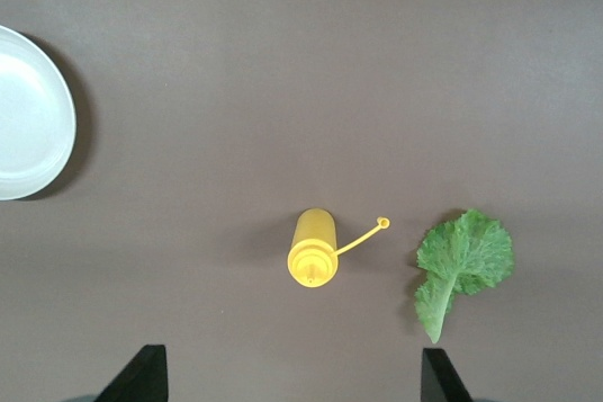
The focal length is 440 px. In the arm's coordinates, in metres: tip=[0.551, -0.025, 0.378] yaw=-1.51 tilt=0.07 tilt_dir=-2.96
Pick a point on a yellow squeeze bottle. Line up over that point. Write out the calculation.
Yellow squeeze bottle: at (313, 260)
Where the gripper would land: (312, 192)
Gap right in the picture ≈ 0.003 m
Gap up in the picture ≈ -0.038 m
Picture right, in the arm's axes = (cos(yaw), sin(yaw)) = (cos(-1.51), sin(-1.51)) = (0.061, -0.998)
Picture up, in the arm's axes = (-sin(yaw), cos(yaw)) = (0.998, 0.061)
Move = gap right · picture right + gap up · picture up = 0.003 · (0.061, -0.998) + (-0.038) · (0.998, 0.061) = (-0.038, -0.005) m
New position = tip + move = (0.551, -0.025) + (-0.038, -0.005) = (0.513, -0.030) m
Distance to move = √((-0.038)² + (-0.005)²) = 0.038 m
Lined up to begin with (within 0.02 m)? 0.038 ≥ 0.02, so no
